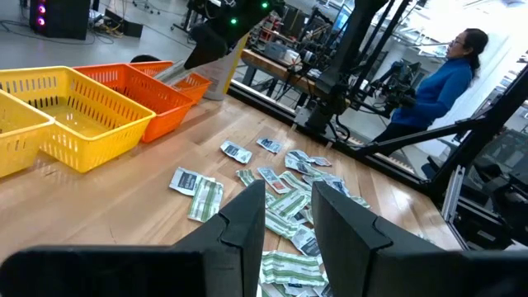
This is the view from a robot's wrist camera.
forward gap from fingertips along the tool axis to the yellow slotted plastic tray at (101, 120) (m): 0.27
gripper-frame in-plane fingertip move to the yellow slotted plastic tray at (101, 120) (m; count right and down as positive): [-0.25, 0.03]
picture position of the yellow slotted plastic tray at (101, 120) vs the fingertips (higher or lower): higher
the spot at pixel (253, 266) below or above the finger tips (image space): below
